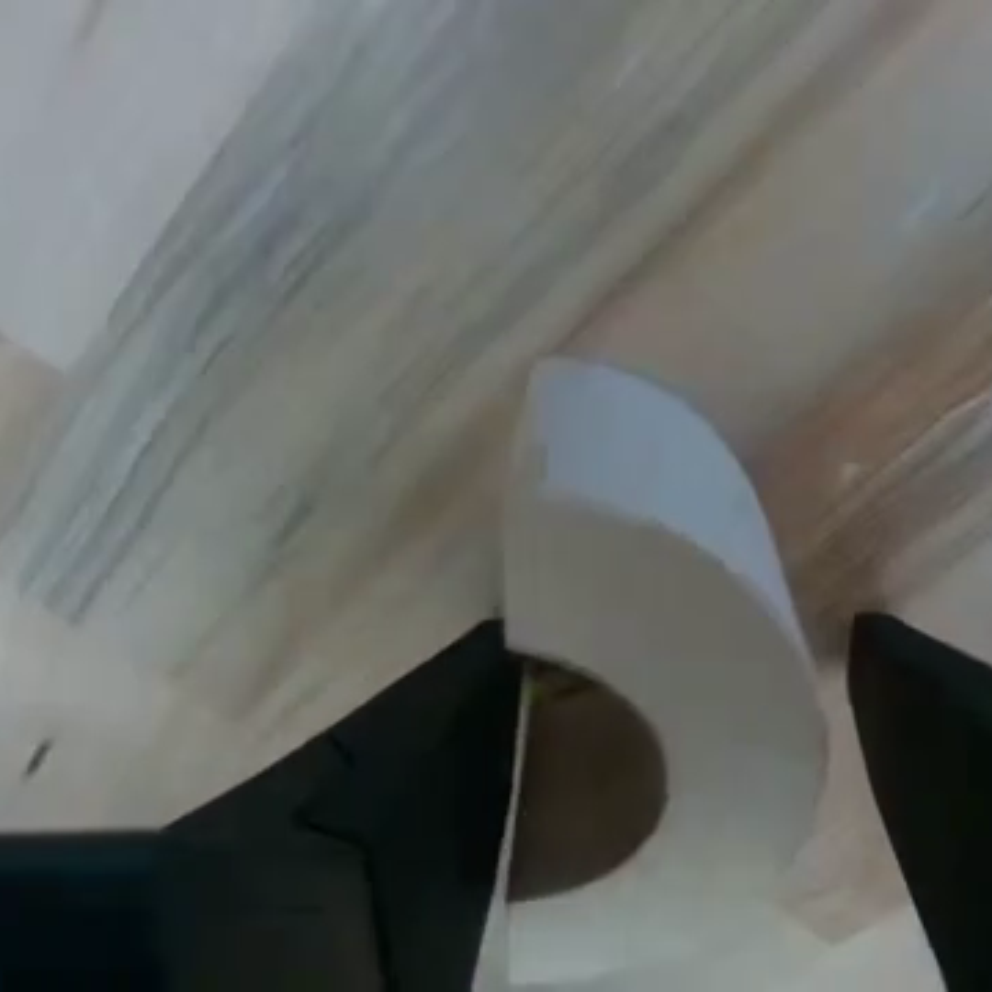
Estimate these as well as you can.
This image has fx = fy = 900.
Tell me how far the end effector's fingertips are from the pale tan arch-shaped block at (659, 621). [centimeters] It's 2.9 centimeters.
